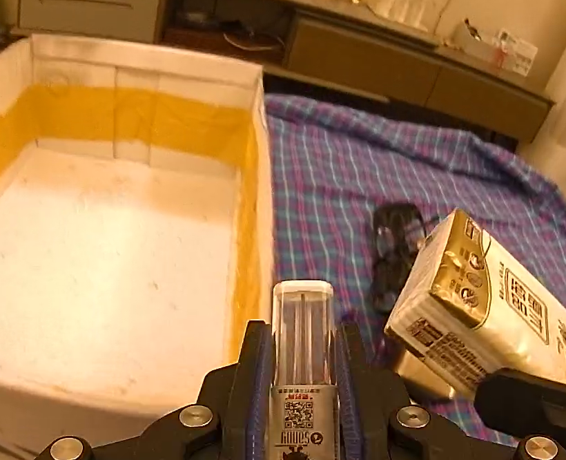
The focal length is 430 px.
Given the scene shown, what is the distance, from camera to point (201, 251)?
35.0cm

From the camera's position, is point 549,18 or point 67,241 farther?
point 549,18

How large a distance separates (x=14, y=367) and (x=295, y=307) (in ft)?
0.72

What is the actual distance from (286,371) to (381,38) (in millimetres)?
1591

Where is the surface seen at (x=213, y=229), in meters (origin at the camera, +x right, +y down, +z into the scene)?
(-0.061, 0.000, 0.371)

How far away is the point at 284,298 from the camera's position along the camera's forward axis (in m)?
0.12

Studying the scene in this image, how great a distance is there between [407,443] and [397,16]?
1.78 meters

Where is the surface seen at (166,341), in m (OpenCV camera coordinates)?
(-0.081, 0.076, 0.280)

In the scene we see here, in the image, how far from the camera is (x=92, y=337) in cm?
26.5

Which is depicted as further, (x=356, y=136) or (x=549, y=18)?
(x=549, y=18)

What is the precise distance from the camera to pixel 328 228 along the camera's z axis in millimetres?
414

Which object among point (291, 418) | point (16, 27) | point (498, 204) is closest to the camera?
point (291, 418)

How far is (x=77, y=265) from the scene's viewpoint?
30.6 cm

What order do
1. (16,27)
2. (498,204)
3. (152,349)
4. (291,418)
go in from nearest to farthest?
(291,418) < (152,349) < (498,204) < (16,27)

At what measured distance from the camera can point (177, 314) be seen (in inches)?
11.77

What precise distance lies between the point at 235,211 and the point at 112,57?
182 millimetres

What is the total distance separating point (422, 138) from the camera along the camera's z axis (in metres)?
0.60

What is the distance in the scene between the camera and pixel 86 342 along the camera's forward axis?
0.853 ft

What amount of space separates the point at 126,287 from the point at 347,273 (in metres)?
0.19

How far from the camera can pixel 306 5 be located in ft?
4.59

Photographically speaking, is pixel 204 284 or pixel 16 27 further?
pixel 16 27

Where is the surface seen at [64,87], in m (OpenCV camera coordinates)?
(-0.210, -0.135, 0.354)

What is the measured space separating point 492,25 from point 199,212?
6.394 feet
